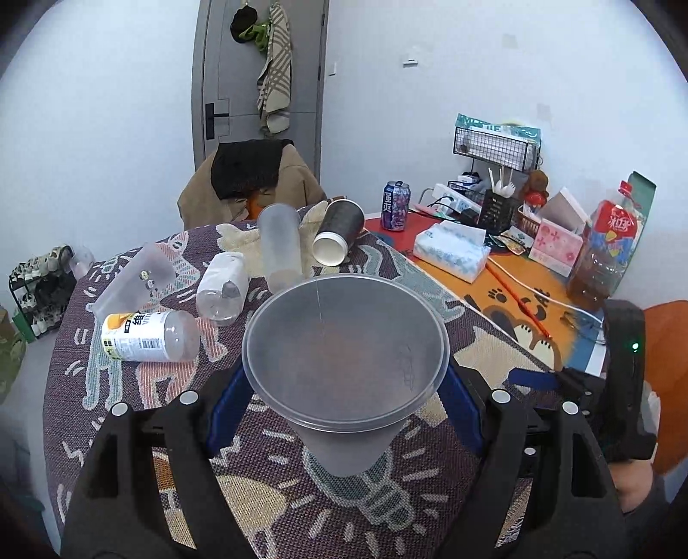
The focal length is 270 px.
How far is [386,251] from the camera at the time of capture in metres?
0.53

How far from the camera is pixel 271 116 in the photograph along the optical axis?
4.491ft

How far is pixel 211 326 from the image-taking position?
1.090 feet

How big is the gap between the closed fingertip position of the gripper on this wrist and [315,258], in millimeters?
356

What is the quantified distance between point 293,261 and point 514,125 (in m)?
0.82

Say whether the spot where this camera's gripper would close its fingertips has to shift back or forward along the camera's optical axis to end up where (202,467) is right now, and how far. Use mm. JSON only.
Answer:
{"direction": "back", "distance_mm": 86}

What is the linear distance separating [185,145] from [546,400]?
188.1 cm

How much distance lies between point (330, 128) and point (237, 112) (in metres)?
0.64

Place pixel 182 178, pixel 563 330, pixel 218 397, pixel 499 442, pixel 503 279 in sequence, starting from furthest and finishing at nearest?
pixel 182 178 → pixel 503 279 → pixel 563 330 → pixel 218 397 → pixel 499 442

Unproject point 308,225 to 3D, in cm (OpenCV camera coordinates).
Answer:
(-7.7, -10.8, 55.9)

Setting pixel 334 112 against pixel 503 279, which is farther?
pixel 334 112

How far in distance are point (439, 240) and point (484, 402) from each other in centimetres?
45.6

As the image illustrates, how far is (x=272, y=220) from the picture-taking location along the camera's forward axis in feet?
1.54

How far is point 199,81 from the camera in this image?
3.557 ft

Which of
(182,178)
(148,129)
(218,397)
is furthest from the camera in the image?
(182,178)

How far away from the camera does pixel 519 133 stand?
0.59 m

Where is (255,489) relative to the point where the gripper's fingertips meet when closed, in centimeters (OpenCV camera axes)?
(-7.8, 15.5, 3.7)

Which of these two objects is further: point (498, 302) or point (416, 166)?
point (416, 166)

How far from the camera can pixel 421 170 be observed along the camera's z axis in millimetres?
1103

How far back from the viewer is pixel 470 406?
2.78 inches

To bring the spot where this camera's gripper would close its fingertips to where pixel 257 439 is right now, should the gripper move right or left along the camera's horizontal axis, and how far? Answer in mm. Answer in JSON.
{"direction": "left", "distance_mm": 84}

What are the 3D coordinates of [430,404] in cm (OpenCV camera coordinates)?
(9.5, 14.2, 25.5)

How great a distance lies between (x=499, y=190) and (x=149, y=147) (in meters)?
1.77

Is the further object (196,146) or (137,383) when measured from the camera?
(196,146)

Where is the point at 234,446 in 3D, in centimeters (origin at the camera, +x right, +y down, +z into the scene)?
(-10.5, 16.5, 19.9)

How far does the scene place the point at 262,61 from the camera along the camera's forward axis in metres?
1.22

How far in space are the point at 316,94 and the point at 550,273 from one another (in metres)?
1.77
